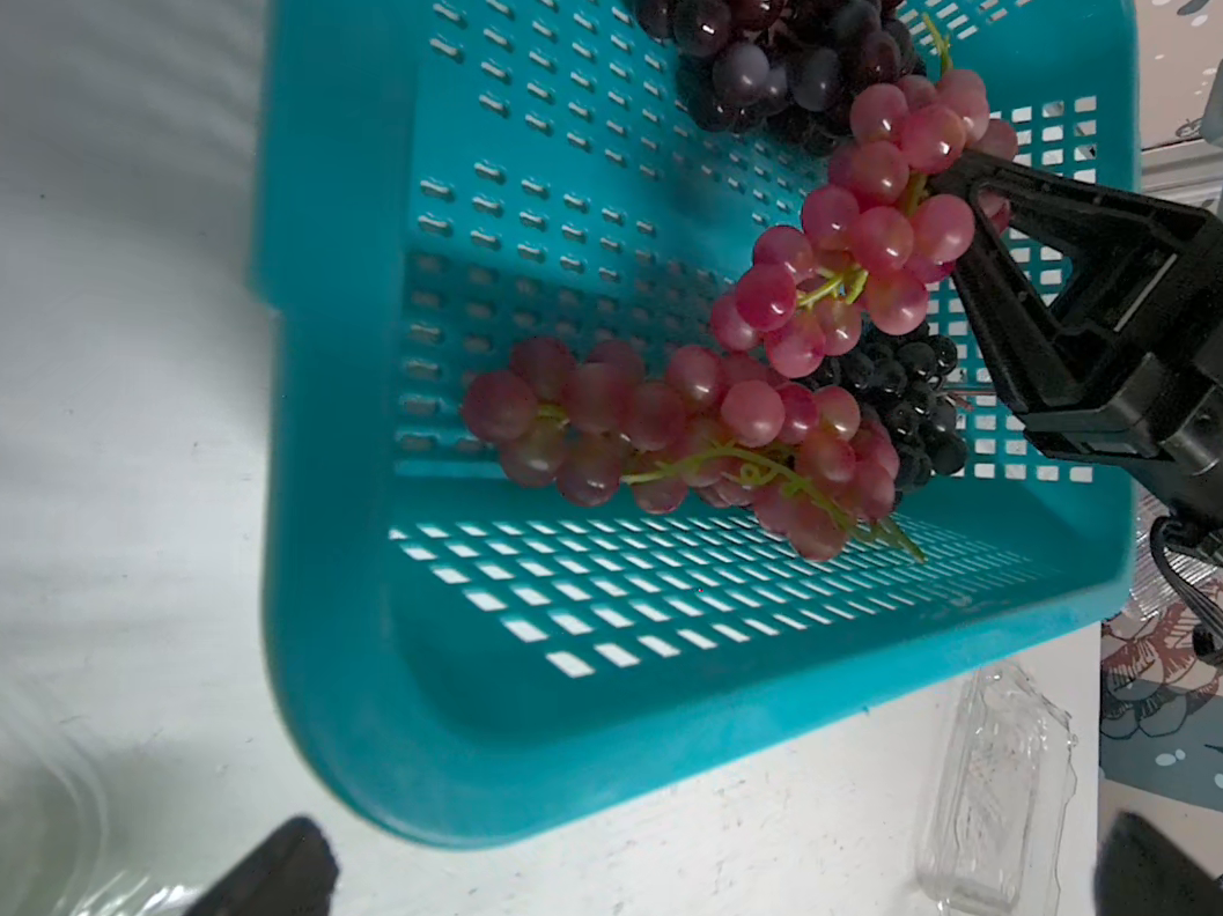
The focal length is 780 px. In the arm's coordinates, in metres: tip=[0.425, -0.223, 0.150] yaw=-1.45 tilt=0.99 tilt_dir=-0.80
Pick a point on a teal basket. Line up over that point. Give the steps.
Teal basket: pixel (523, 657)
Going straight down, the gripper lands at: (574, 793)
Gap right in the image ≈ 0.007 m (measured in the arm's xy plane; from this camera angle, the point appears left of the landing spot)
Gap up in the image ≈ 0.014 m
Image right, in the arm's axes = (cos(yaw), sin(yaw)) = (cos(-1.45), sin(-1.45)) = (0.121, -0.993)
Image up, in the arm's axes = (-sin(yaw), cos(yaw)) = (0.993, 0.121)
Move = gap right * image right + gap up * image up = 0.007 * (0.121, -0.993) + 0.014 * (0.993, 0.121) = (0.015, -0.005) m
New position = tip + move = (0.425, -0.223) + (0.015, -0.005) = (0.440, -0.228) m
Distance to move = sqrt(0.015^2 + (-0.005)^2) = 0.016 m
Lined up before moving (within 0.02 m)? 0.016 < 0.02, so yes
